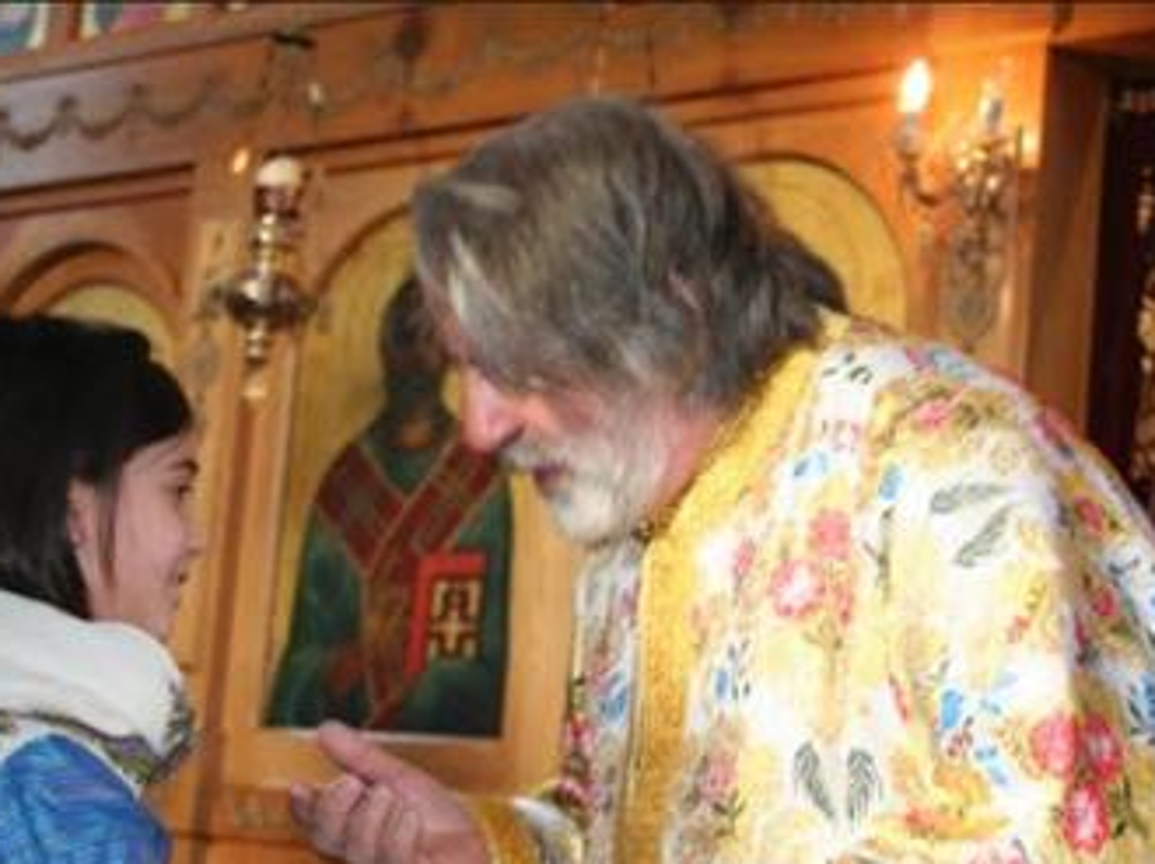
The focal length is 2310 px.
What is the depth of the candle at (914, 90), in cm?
452.7
